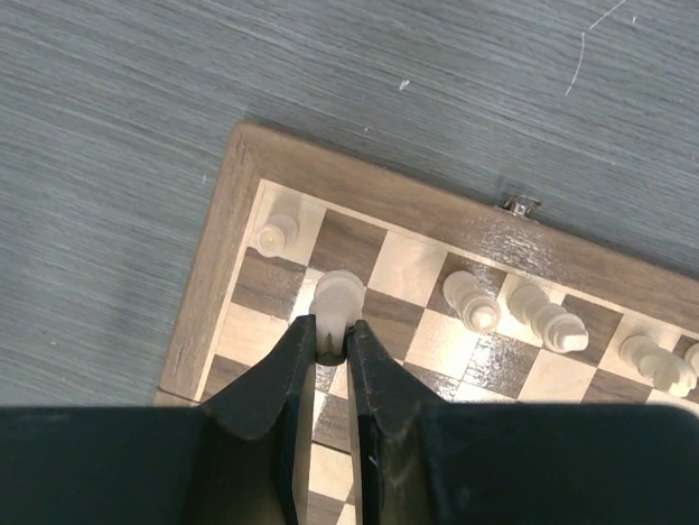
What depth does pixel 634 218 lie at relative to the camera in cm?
25.2

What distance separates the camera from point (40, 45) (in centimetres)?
24.1

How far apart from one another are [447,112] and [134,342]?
0.21 m

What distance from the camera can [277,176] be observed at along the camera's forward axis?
0.745ft

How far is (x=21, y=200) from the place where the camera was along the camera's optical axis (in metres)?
0.26

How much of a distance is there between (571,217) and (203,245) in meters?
0.19

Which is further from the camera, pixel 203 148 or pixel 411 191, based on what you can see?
pixel 203 148

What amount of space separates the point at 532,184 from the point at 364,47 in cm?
10.9

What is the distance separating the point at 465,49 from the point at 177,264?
185 millimetres

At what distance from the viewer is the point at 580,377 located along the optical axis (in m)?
0.24

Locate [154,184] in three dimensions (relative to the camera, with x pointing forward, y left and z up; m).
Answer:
(0.254, 0.104, 0.041)

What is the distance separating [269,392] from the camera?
0.09m

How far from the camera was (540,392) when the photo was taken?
0.24m

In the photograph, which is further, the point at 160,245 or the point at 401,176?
the point at 160,245

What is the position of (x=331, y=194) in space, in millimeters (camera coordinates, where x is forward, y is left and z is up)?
(228, 9, 32)

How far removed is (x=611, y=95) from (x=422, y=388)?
0.717 feet

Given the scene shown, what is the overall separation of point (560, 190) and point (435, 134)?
0.232 feet

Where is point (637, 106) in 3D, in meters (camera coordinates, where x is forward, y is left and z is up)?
(0.241, -0.142, 0.077)

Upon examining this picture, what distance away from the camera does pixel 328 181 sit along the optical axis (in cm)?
22.7

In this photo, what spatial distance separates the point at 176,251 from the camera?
262 mm
